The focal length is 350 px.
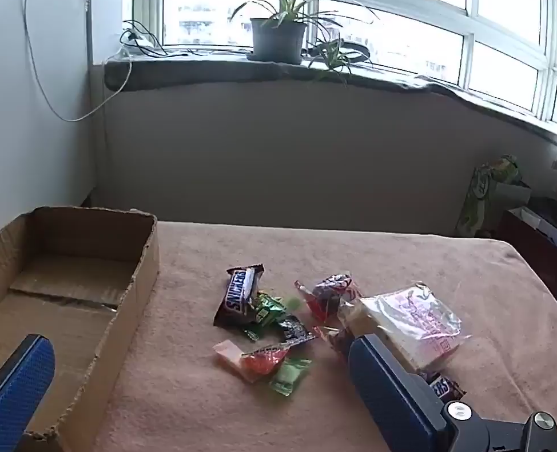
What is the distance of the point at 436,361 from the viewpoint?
0.855ft

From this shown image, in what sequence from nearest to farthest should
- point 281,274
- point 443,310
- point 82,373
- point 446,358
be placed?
point 82,373 < point 446,358 < point 443,310 < point 281,274

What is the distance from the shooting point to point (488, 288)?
0.428 m

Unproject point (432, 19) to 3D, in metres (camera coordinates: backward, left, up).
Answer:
(-1.437, -0.834, 1.018)

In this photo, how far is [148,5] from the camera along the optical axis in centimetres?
122.6

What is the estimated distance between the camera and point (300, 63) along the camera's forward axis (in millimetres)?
853

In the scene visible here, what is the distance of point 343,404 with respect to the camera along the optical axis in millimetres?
256

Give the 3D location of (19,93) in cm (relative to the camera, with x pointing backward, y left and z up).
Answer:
(-41.5, 39.5, 21.9)

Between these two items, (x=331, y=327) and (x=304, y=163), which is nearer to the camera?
(x=331, y=327)

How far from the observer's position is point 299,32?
807 millimetres

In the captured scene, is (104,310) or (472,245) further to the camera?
(472,245)

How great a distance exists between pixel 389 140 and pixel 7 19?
0.895m

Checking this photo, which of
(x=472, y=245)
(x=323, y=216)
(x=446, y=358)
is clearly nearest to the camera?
(x=446, y=358)

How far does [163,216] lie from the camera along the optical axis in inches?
35.99

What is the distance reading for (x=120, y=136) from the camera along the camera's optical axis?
794mm

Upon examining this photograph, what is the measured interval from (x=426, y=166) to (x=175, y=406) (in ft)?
3.104

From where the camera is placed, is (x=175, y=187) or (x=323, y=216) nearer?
(x=175, y=187)

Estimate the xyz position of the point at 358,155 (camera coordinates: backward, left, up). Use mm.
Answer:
(-913, -219, 185)

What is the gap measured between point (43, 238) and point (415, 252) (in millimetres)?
493

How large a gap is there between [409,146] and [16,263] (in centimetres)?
93.6

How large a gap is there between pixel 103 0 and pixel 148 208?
23.39 inches

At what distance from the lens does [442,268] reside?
0.456m

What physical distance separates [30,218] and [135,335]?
194mm
